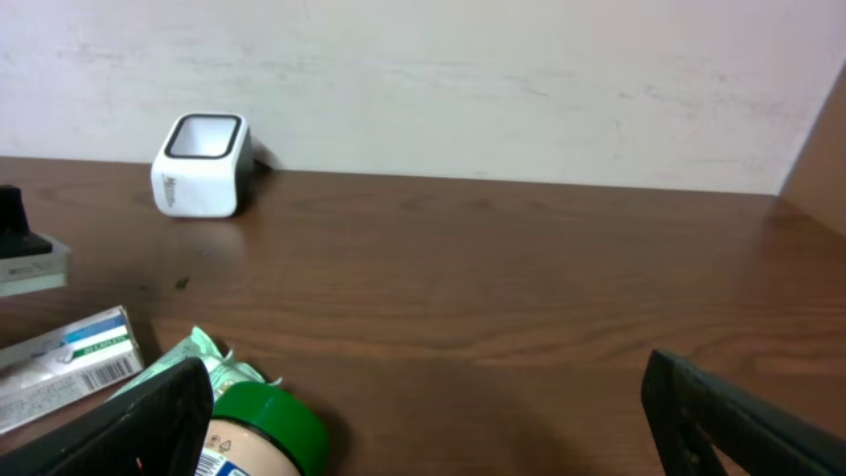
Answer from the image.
Q: Which half of the picture would contain the jar, left or right, after a flip that keeps the top and bottom edges where they are?
A: right
Q: Would rotating the camera to the left push the box at column 69, row 362 further from the centre of view?
A: no
Q: Would the box at column 69, row 362 survive a crop that discards the right half of the image?
A: yes
